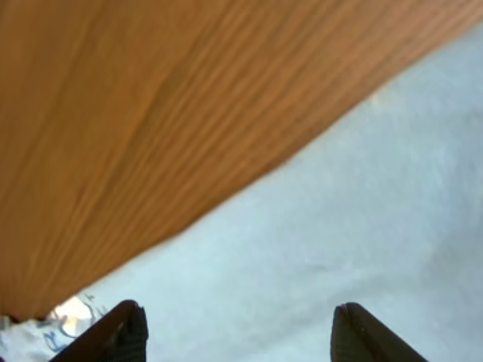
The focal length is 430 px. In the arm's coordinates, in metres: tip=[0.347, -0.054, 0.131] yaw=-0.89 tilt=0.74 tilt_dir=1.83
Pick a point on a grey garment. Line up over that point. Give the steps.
Grey garment: pixel (463, 214)
Going straight down, the gripper lands at: (428, 209)
Offset right in the picture ≈ 0.015 m
Offset up in the picture ≈ 0.001 m
Picture right, in the arm's axes = (cos(yaw), sin(yaw)) = (cos(-0.89), sin(-0.89)) = (0.629, -0.777)
Picture up, in the arm's axes = (-sin(yaw), cos(yaw)) = (0.777, 0.629)
Move = offset right · picture right + offset up · picture up = 0.015 · (0.629, -0.777) + 0.001 · (0.777, 0.629) = (0.010, -0.011) m
New position = tip + move = (0.347, -0.054) + (0.010, -0.011) = (0.357, -0.065) m
Length of the move = √(0.010² + (-0.011)²) = 0.015 m
Lined up before moving (within 0.02 m)? 0.015 < 0.02, so yes
